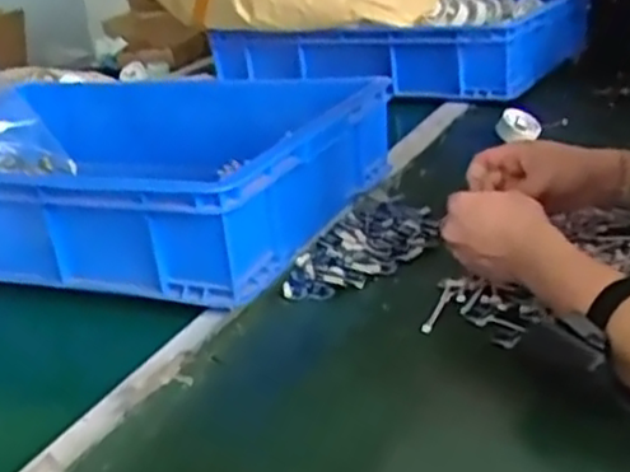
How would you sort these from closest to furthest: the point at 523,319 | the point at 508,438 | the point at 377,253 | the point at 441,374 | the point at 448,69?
the point at 508,438 → the point at 441,374 → the point at 523,319 → the point at 377,253 → the point at 448,69

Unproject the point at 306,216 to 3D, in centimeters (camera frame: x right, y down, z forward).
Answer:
(-1.0, -2.0, 88.5)

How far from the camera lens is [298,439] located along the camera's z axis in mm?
587

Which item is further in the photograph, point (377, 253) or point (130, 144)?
point (130, 144)

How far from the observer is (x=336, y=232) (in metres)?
0.89

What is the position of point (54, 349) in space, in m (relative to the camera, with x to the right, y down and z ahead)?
(-0.272, 0.118, 0.885)

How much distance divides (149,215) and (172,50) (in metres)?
1.35

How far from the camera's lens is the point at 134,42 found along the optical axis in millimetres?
2107

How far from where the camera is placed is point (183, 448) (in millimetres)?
581

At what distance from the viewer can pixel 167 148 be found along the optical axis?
120.9cm

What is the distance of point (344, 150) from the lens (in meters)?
0.93

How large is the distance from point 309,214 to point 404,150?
1.180ft

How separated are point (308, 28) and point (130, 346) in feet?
2.67

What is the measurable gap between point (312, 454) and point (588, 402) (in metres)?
0.18

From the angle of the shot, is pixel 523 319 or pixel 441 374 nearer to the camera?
pixel 441 374

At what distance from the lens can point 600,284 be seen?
64.9 cm

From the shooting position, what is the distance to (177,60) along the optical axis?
2030mm

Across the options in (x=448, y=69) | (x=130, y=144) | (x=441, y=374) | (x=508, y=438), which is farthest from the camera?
(x=448, y=69)

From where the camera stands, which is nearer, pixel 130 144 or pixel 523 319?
pixel 523 319

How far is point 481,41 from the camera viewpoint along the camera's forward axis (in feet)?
4.38

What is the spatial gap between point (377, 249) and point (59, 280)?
0.32 metres

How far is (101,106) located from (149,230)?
1.836 feet

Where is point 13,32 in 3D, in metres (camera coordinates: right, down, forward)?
(-0.839, -0.566, 2.360)
